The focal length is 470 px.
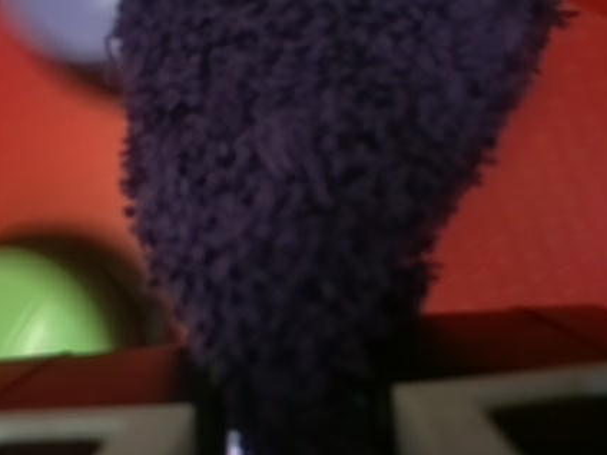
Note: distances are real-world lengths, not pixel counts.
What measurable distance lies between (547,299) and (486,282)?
0.022 meters

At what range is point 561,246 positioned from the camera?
0.157 meters

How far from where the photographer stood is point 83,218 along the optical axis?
170mm

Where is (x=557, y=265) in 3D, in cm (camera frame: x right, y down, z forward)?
(8.5, 1.3, 15.7)

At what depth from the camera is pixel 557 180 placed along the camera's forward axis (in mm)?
155

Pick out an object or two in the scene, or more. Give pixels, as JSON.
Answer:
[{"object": "dark purple fuzzy cloth", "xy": [319, 150]}]

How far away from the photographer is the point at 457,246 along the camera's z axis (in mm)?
159

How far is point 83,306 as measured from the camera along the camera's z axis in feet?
0.473

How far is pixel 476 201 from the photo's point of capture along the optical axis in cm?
15.7

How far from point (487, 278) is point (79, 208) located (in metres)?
0.147

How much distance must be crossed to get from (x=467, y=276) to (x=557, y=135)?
56mm

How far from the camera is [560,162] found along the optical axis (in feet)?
0.509

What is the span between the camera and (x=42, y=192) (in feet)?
0.572

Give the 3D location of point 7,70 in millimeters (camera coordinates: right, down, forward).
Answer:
(-114, -60, 173)
